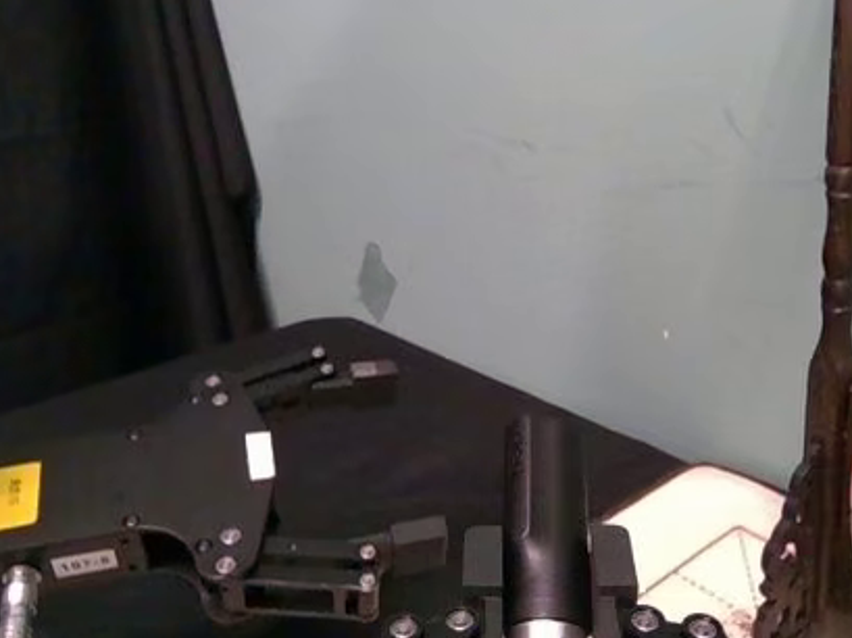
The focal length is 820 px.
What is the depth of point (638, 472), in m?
0.477
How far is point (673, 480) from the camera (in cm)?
46.5
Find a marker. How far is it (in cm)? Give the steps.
Position in the image: (544, 482)
Opposite edges: (505, 566), (590, 566)
Size in pixels = 590 - 505 = 85 px
Real size ≈ 1.6 cm
Depth = focal length * real size / size in pixels = 820 * 1.6 / 85 = 15.4 cm
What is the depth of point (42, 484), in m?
0.254
